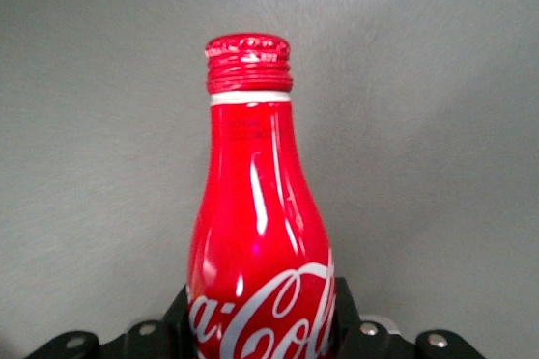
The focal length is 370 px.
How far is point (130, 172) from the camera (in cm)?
19.7
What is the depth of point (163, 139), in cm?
19.6
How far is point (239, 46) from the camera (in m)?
0.110
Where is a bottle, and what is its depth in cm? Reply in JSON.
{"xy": [261, 291], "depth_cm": 10.5}
